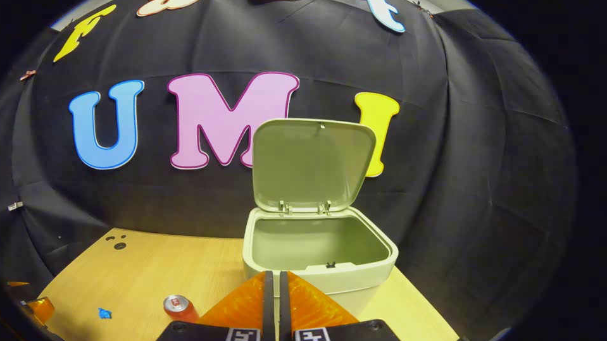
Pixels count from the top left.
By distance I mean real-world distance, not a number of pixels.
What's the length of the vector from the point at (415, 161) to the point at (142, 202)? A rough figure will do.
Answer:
~99 centimetres
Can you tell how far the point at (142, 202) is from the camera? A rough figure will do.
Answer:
~52 centimetres
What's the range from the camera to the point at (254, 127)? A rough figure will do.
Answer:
~52 centimetres
